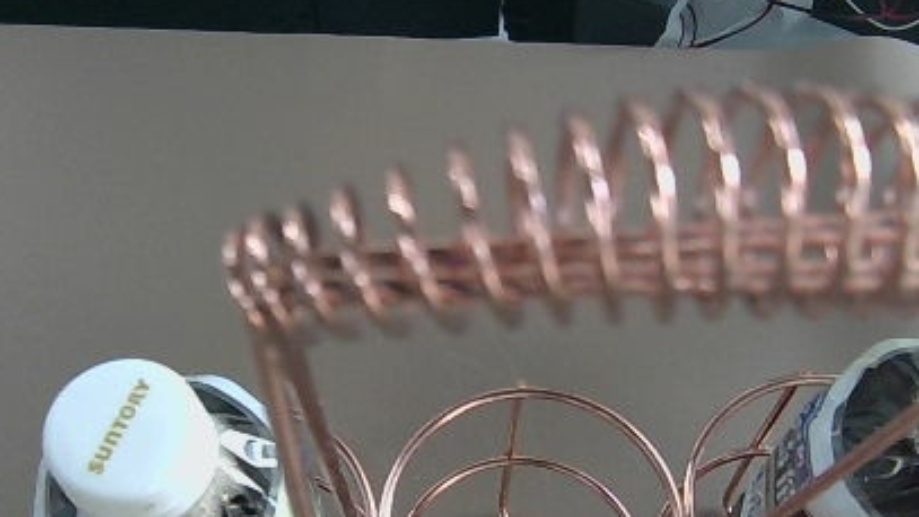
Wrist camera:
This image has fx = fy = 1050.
Query: How far should the jaws open to grab the cap located at (x=129, y=439)? In m, please. Leave out the unit.
Result: 0.030
